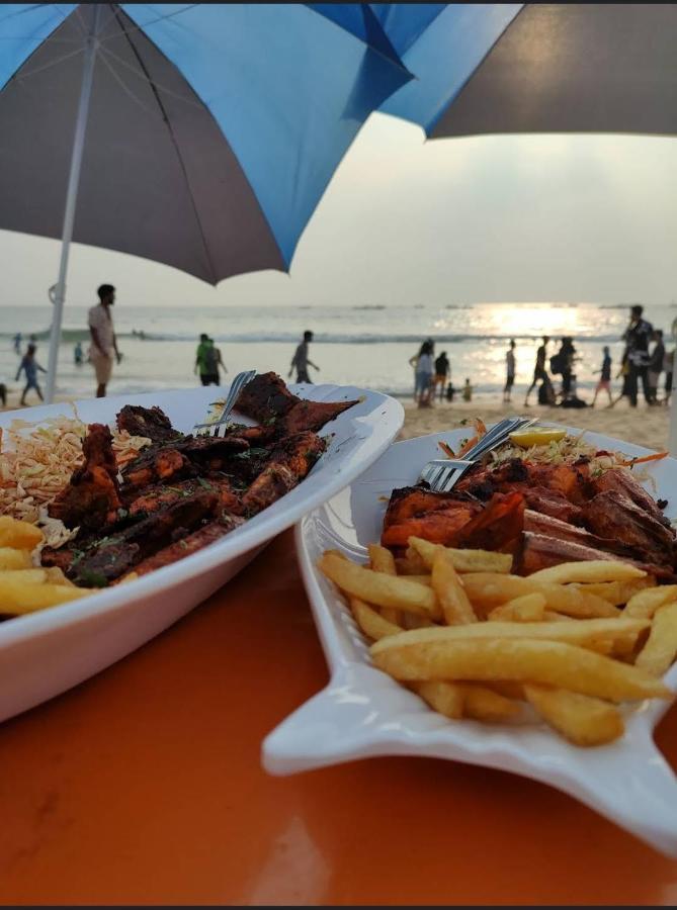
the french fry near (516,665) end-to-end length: 3 in.
